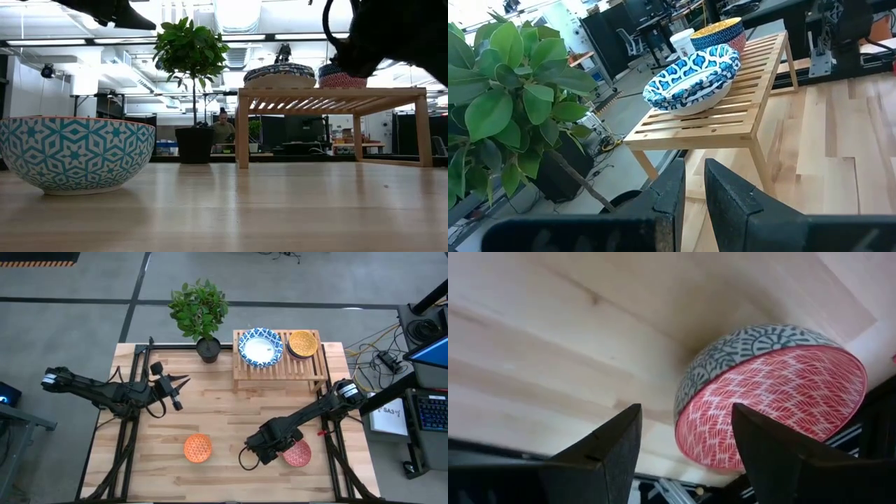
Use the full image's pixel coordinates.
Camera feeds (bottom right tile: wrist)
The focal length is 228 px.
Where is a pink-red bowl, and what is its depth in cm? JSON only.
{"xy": [777, 406], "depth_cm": 19.1}
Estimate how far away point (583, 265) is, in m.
0.129
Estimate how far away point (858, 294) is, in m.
0.164
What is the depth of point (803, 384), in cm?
17.1
